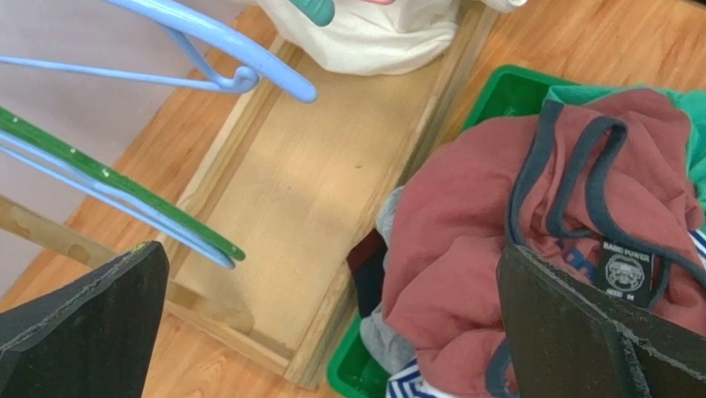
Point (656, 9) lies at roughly 26 inches from the camera.
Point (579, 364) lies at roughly 4 inches from the camera.
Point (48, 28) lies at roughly 26 inches from the camera.
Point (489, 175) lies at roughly 20 inches from the camera.
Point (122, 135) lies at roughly 31 inches from the camera.
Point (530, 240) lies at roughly 18 inches from the camera.
